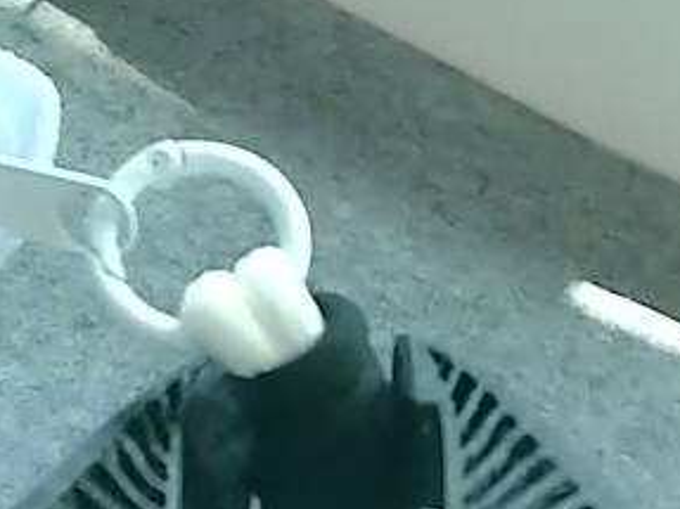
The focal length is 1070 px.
Q: distance between the black rounded knob located at x=330, y=479 and point x=482, y=327? No need to be exact. Write numbers in words.
Answer:
Two hundred seventy-nine millimetres.
If I'm looking through this camera, how far away is point x=482, y=327? No need to be exact. Write numbers in words.
Answer:
Three hundred ninety-nine millimetres.
Is the camera closer to the black rounded knob located at x=330, y=479 than to point x=247, y=13?
Answer:
Yes.
Based on this photo, what's the distance between point x=294, y=297 and point x=396, y=299? No need to be exact. Write numbers in words.
Answer:
Two hundred seventy millimetres.
